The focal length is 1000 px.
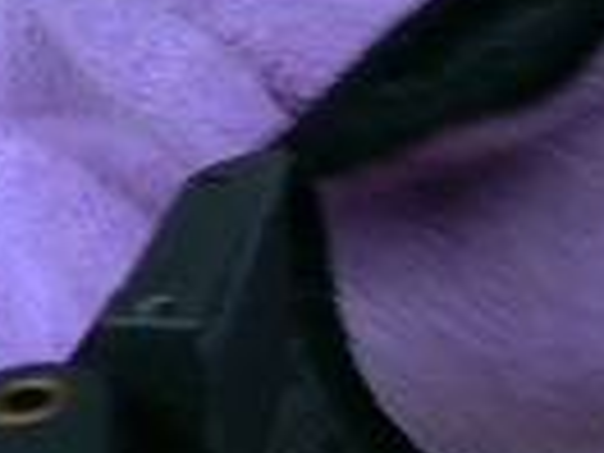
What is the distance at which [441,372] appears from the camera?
0.524 feet

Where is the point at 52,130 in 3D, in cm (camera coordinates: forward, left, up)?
(22.2, 5.4, 2.1)

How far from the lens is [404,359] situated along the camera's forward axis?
16.1cm

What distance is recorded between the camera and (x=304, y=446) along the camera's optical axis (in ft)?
0.573

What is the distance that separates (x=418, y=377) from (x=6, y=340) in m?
0.084

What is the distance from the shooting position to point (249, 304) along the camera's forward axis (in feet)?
0.258

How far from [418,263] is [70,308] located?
0.074 meters

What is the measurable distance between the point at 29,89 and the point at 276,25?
5.7 centimetres

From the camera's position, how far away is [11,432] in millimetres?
66

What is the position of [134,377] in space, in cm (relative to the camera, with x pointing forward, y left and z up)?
(7.1, 1.1, -1.0)

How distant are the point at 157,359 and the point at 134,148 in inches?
5.60

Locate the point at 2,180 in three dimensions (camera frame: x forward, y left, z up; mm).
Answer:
(219, 64, 10)

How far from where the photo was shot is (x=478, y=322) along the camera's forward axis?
0.513 feet

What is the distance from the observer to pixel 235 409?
2.97 inches

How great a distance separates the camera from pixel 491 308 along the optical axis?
0.512 feet

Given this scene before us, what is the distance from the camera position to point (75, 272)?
0.204 meters
